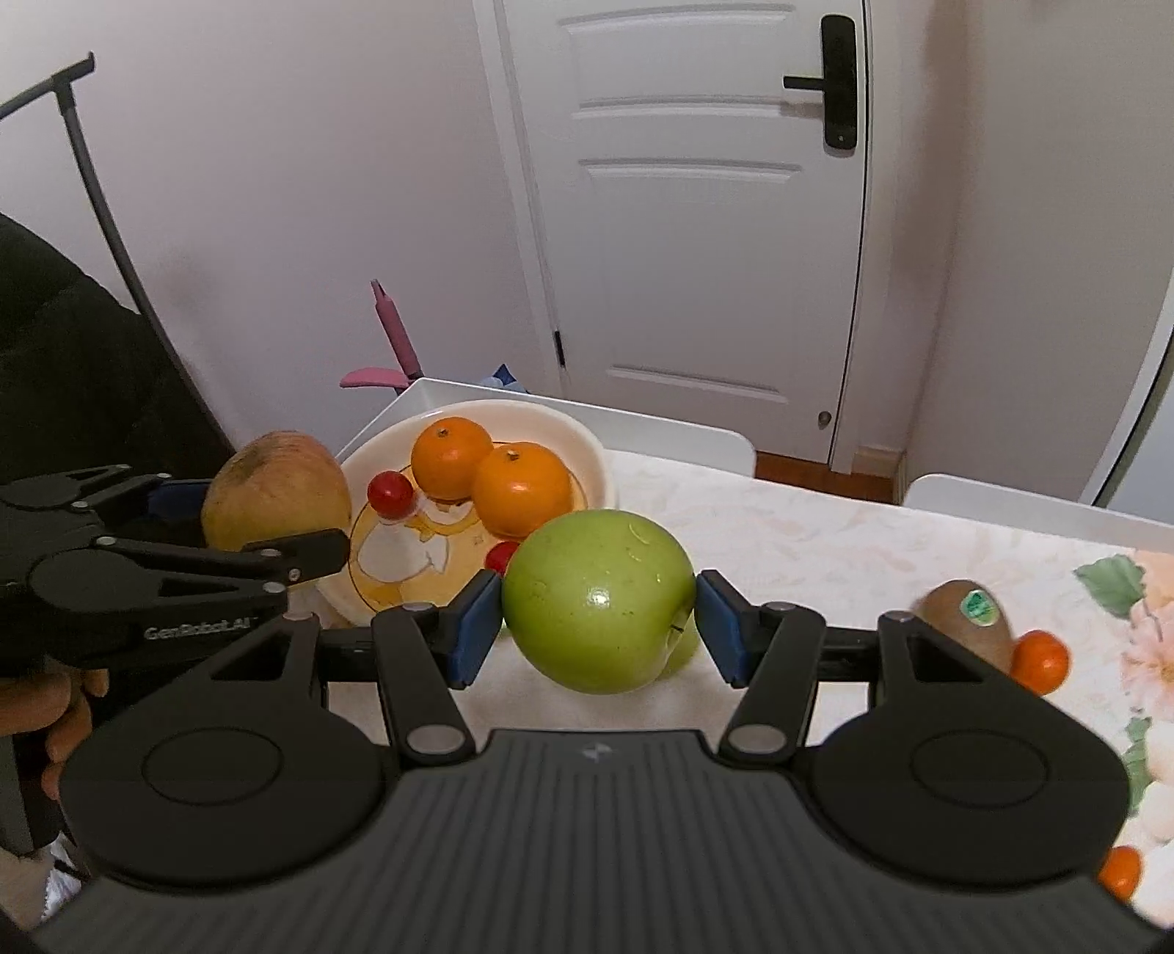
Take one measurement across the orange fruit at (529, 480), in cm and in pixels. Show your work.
Actual span ≈ 5.9 cm
Edge pixels: (477, 512), (561, 462)
Apparent span = √((561 - 477)² + (512 - 462)²) = 98 px
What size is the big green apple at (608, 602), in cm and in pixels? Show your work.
Actual span ≈ 4.6 cm
Edge pixels: (508, 568), (684, 629)
Apparent span = √((684 - 508)² + (629 - 568)²) = 186 px
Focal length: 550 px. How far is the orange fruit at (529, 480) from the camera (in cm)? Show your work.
Depth = focal length × actual span / apparent span = 550 × 5.9 / 98 = 33.1 cm
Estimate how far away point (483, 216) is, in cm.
116.9
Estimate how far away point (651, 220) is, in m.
1.15
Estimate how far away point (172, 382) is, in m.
0.51
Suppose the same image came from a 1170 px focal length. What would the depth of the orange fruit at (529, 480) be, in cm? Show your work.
Depth = focal length × actual span / apparent span = 1170 × 5.9 / 98 = 70.4 cm
